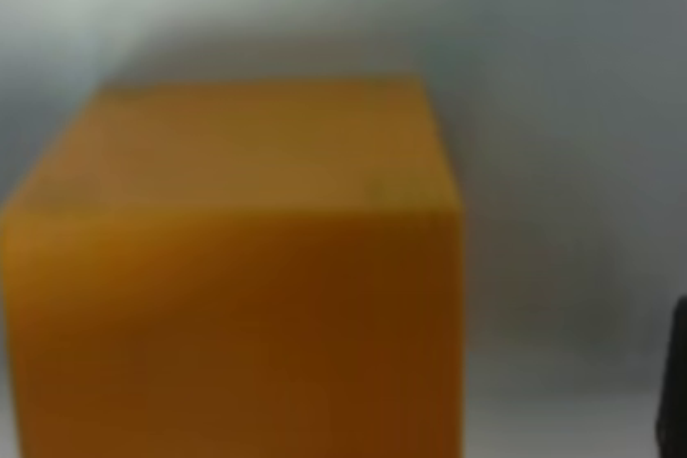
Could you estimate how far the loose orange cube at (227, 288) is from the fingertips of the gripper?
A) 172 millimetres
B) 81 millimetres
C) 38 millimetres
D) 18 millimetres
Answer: C)
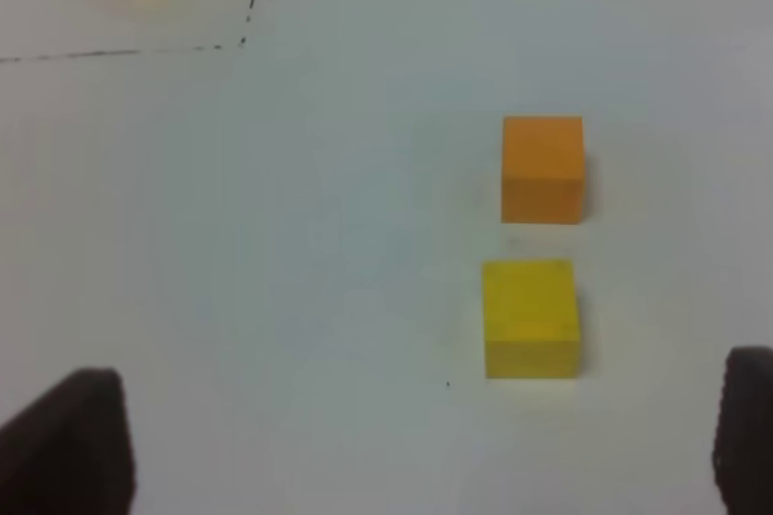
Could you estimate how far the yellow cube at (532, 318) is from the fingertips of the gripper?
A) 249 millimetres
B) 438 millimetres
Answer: A)
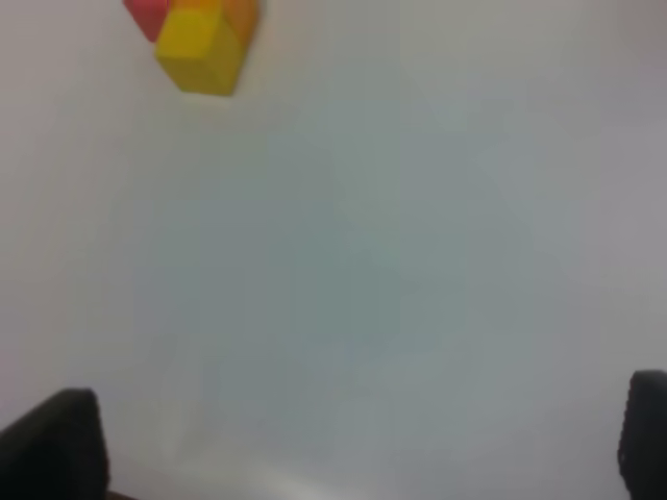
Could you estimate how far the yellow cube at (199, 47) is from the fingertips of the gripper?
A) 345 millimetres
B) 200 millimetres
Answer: A)
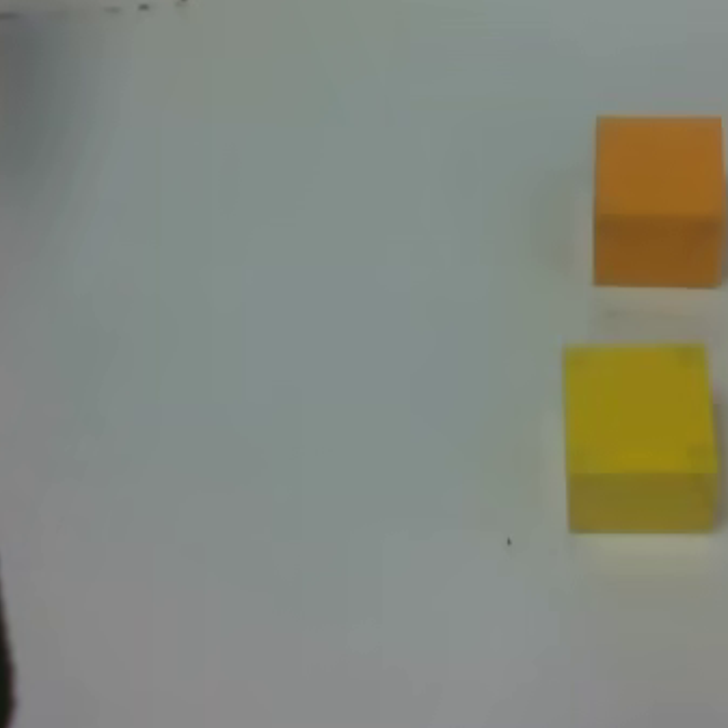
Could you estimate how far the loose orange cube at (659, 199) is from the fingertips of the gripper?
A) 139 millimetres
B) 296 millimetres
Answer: B)
